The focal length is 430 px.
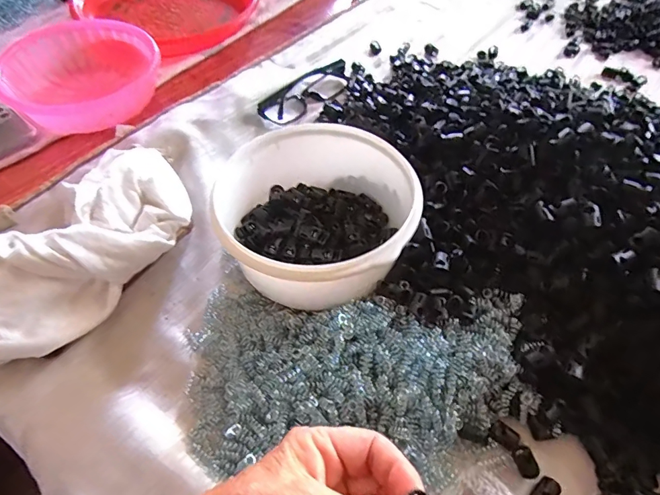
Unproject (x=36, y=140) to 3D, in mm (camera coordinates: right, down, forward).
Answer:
(-337, -123, 494)

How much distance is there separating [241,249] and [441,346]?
0.528 ft

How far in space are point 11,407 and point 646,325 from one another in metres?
0.461

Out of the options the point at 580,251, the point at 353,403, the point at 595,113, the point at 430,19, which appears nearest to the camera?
the point at 353,403

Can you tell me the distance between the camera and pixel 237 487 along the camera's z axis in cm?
20.1

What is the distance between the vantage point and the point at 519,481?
0.981ft

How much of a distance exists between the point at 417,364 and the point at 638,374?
154 millimetres

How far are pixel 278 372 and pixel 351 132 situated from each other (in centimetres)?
21.6

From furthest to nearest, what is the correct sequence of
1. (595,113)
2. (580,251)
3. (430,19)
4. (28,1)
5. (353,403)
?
(28,1)
(430,19)
(595,113)
(580,251)
(353,403)

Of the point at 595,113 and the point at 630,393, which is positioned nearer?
the point at 630,393

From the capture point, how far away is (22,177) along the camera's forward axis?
1.553 ft

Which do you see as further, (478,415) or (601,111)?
(601,111)

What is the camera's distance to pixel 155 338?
0.348m

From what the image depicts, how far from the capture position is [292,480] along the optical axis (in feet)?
0.665

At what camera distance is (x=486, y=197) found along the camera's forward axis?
1.144 ft

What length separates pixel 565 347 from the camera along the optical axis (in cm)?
31.1

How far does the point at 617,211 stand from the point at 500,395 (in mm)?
164

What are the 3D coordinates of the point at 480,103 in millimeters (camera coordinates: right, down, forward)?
(142, -136, 405)

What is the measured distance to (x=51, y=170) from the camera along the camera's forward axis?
1.536ft

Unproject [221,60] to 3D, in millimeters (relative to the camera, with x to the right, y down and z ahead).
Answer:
(-152, -263, 603)

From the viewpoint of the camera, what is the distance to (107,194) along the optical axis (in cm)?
35.6

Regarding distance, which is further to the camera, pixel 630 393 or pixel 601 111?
pixel 601 111

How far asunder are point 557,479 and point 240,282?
284 mm
